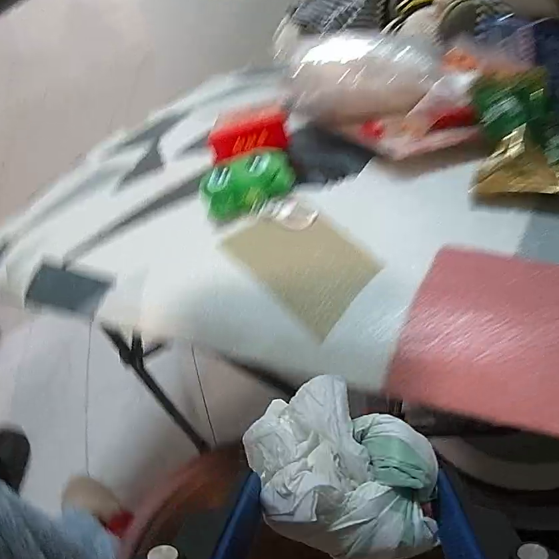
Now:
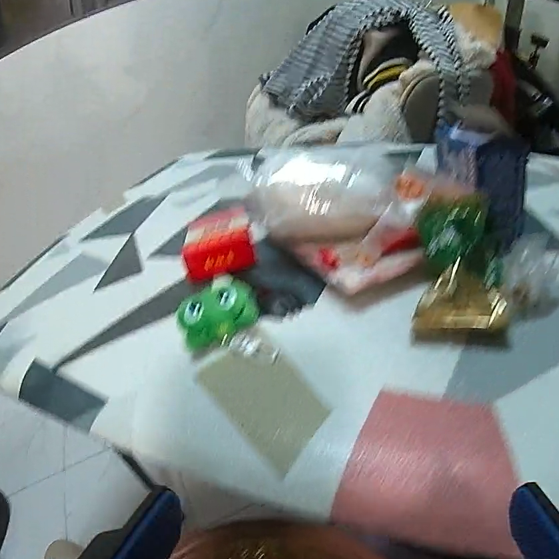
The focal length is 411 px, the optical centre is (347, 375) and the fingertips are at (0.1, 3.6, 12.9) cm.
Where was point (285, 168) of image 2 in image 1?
[322, 46]
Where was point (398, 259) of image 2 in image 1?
[449, 132]
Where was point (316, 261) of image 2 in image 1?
[358, 134]
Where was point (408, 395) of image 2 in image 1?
[474, 251]
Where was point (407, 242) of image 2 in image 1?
[459, 117]
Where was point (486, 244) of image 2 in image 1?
[547, 123]
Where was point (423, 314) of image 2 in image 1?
[483, 180]
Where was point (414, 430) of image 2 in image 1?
[484, 287]
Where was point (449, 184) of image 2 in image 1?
[505, 60]
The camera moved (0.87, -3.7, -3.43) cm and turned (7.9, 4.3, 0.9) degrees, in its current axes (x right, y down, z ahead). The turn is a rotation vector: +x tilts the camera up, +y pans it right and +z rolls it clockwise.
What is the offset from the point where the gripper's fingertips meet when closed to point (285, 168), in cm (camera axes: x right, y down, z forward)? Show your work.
Same point in image 1: (322, 46)
Lens distortion: too large to triangulate
Depth: about 26.5 cm
Right of the camera: about -4.4 cm
Down from the camera: about -14.8 cm
From the fingertips = (right, down, depth) - fingertips = (-4.4, -14.8, 26.5) - (0.1, 3.6, 12.9) = (-4.5, -18.4, 13.6) cm
Would the fingertips close on that exact spot? no
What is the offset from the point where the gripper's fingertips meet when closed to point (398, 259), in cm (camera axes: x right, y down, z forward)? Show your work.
Same point in image 1: (449, 132)
Lens distortion: too large to triangulate
Depth: about 26.0 cm
Right of the camera: about 3.3 cm
Down from the camera: about -7.6 cm
From the fingertips = (right, down, depth) - fingertips = (3.3, -7.6, 26.0) - (0.1, 3.6, 12.9) = (3.2, -11.2, 13.1) cm
Would the fingertips close on that exact spot? no
